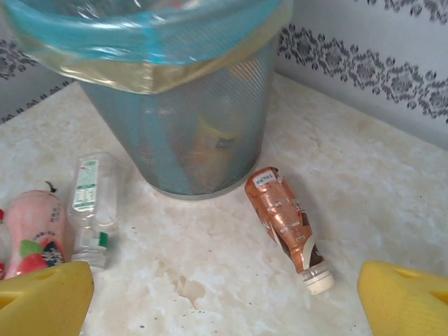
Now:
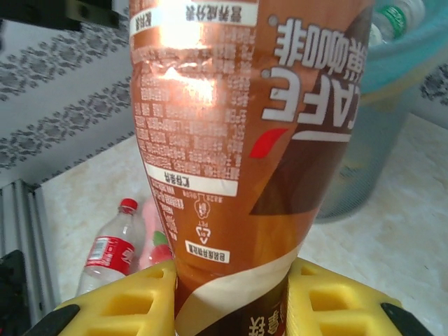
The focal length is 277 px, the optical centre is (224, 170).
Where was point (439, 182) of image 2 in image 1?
[314, 141]
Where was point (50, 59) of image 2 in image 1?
out of view
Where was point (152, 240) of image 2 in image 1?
[19, 251]
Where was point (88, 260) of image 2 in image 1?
out of view
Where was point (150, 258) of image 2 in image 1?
[18, 273]
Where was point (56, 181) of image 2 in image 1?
out of view
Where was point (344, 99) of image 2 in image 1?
moved
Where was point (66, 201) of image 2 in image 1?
out of view
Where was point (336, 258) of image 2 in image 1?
[229, 229]
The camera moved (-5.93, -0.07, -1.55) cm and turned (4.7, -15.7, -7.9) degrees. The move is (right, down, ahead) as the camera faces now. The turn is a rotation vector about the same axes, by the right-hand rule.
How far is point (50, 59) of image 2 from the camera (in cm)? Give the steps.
In image 1: out of view, so can't triangulate
Estimated depth ≈ 54.8 cm
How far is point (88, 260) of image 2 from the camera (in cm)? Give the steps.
In image 1: out of view, so can't triangulate
Estimated depth ≈ 39.2 cm
